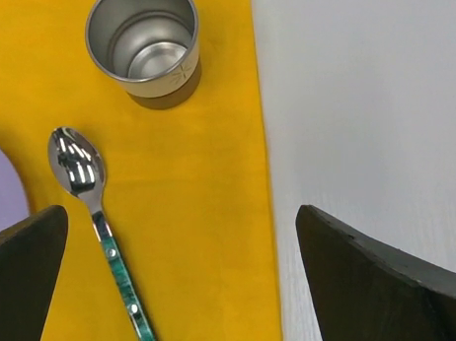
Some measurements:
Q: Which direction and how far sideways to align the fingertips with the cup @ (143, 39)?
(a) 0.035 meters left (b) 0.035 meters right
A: (a) 0.035 meters left
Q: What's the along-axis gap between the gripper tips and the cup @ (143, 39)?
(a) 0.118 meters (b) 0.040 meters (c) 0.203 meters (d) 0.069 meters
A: (c) 0.203 meters
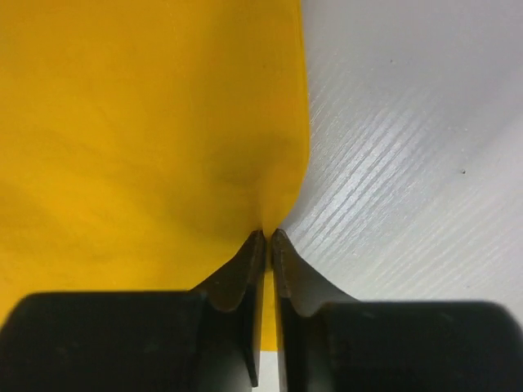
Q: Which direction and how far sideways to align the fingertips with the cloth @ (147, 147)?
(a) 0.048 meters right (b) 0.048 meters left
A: (b) 0.048 meters left
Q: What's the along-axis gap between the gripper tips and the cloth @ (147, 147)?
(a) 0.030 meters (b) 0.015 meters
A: (b) 0.015 meters
